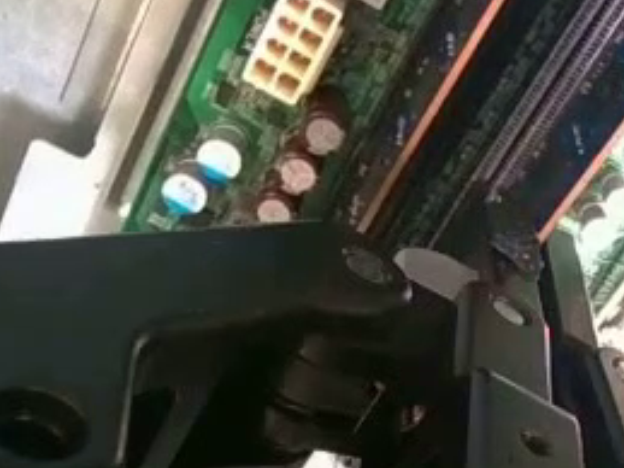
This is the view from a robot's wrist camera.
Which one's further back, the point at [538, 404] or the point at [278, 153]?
the point at [278, 153]
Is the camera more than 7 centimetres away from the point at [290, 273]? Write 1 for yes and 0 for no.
1
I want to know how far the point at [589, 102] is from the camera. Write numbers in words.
sixteen centimetres
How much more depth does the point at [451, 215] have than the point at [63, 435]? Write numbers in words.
ten centimetres
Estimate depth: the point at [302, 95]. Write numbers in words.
seventeen centimetres
